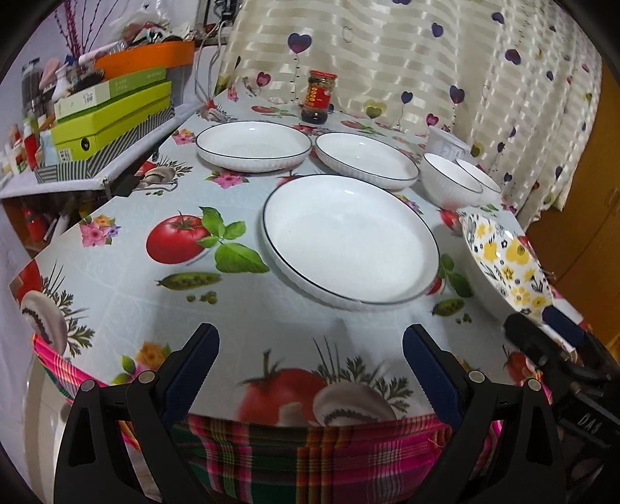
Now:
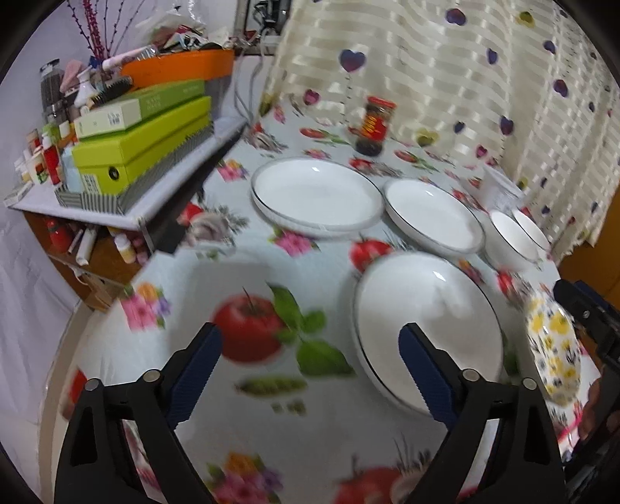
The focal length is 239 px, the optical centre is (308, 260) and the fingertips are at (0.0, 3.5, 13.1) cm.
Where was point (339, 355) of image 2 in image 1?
[255, 255]
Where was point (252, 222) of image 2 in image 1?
[195, 168]
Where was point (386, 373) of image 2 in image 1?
[298, 264]
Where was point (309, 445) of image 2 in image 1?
[217, 334]
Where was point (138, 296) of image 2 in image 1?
[94, 223]
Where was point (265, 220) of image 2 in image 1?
[205, 165]
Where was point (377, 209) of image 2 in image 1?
[305, 150]
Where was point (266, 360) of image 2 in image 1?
[189, 261]
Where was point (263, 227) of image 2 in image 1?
[203, 171]
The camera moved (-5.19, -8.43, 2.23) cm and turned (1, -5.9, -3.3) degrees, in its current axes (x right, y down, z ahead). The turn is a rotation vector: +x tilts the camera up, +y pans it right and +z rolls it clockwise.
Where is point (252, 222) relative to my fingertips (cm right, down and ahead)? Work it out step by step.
Match in image 1: (195, 168)
Lens distortion: too large to triangulate
Depth ≈ 28.4 cm
Right of the camera ≈ -6.8 cm
Down from the camera ≈ -4.6 cm
From the fingertips = (right, down, depth) − fingertips = (-6.8, -4.6, 28.4) − (0.0, 3.5, 13.1) = (-6.8, -8.1, 15.3) cm
Between the fingers? no
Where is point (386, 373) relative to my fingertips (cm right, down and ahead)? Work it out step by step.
Match in image 1: (298, 264)
Lens distortion: too large to triangulate
Depth ≈ 16.3 cm
Right of the camera ≈ 6.1 cm
Down from the camera ≈ 8.8 cm
From the fingertips = (right, down, depth) − fingertips = (6.1, 8.8, 16.3) − (0.0, 3.5, 13.1) = (6.1, 5.3, 3.2) cm
Between the fingers? no
